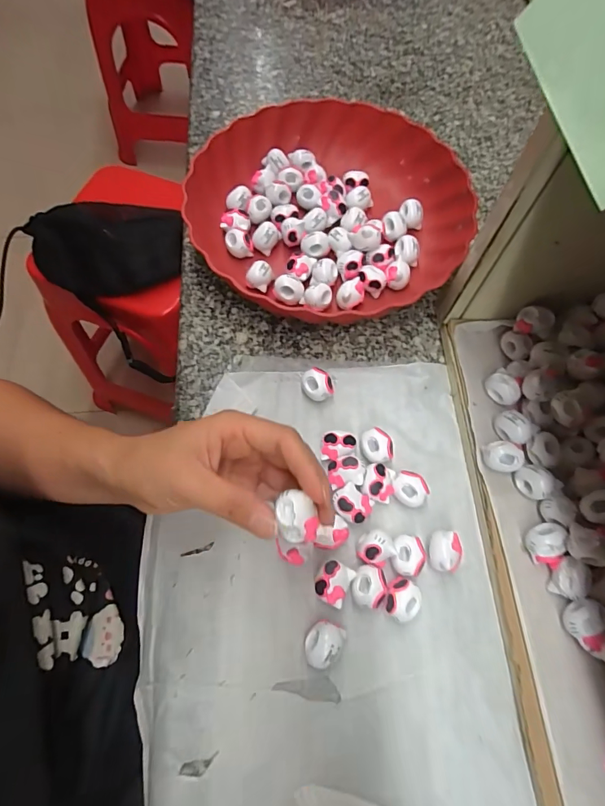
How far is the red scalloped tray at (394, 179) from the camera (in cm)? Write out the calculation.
Edges: (182, 211), (476, 211)
True size: about 26.5 cm
Size in the image = 476 - 182 = 294 px
Focal length: about 430 px
Distance from the camera = focal length * true size / size in the image = 430 * 26.5 / 294 = 38.8 cm
